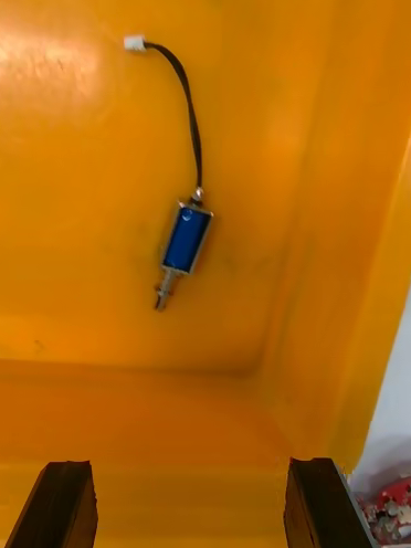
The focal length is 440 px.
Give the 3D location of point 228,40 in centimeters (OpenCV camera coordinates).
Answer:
(1.0, -9.9, 18.1)

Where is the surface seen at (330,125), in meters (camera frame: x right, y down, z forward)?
(0.053, -0.063, 0.185)

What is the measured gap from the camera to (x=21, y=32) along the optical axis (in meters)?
0.164

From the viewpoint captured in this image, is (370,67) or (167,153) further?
(167,153)

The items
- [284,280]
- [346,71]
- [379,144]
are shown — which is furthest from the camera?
[284,280]

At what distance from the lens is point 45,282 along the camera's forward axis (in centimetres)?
19.1

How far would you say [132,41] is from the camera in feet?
0.552

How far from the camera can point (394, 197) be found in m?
0.143

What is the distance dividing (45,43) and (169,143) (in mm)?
62

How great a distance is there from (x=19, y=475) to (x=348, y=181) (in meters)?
0.157

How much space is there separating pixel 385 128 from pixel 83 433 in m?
0.154

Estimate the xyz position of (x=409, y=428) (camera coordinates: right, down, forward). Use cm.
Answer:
(11.8, 8.9, 25.4)

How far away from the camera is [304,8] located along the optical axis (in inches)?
7.26

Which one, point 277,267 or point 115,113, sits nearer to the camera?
point 115,113

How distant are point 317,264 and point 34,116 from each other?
13.1 centimetres

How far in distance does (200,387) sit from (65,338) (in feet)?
0.222

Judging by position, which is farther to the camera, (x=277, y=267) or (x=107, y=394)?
(x=277, y=267)

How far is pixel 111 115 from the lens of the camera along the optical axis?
17.9 centimetres

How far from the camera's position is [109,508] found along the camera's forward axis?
152 millimetres

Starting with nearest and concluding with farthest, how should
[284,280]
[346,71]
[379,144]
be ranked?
[379,144] < [346,71] < [284,280]

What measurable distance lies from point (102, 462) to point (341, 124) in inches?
6.22

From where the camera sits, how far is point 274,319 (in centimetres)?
21.6

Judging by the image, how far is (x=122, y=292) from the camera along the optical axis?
199mm
